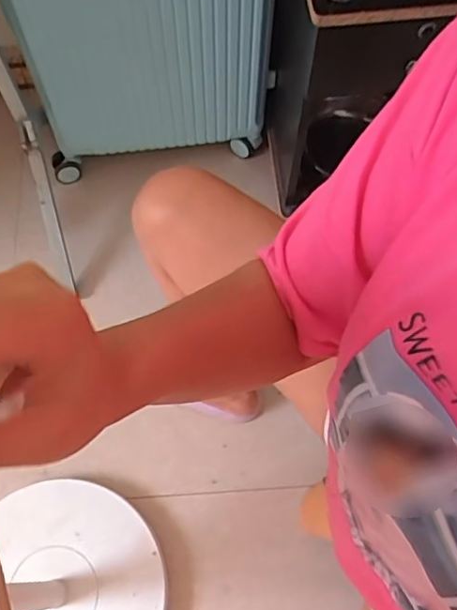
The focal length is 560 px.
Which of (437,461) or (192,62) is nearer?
(437,461)

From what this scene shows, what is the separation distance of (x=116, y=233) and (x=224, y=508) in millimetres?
619

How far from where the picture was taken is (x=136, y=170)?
118.7 cm

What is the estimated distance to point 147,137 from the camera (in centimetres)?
112.3

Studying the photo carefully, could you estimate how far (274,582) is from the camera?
854 millimetres

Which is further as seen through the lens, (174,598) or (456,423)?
(174,598)

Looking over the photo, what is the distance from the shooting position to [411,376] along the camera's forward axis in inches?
10.24

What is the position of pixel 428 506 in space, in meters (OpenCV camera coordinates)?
(0.088, 0.089, 0.252)

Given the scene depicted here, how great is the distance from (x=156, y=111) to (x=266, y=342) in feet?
2.705

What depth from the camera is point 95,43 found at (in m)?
0.904

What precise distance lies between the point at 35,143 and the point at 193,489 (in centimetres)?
65.7

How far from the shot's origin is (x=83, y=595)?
812 millimetres

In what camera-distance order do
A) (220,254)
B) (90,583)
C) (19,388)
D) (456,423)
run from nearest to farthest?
1. (19,388)
2. (456,423)
3. (220,254)
4. (90,583)

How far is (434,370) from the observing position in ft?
0.806

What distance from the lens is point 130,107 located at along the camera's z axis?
1049mm

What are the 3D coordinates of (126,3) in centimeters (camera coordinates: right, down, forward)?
(-15.5, -45.2, 84.5)

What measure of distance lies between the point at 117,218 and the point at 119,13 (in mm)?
436

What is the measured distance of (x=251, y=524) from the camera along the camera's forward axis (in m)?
0.893

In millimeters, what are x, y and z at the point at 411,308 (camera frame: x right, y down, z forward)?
(83, 2, 260)

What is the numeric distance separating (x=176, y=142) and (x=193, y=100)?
0.105 meters

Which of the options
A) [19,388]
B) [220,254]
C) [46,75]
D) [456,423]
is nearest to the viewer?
[19,388]

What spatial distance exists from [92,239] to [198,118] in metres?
0.338
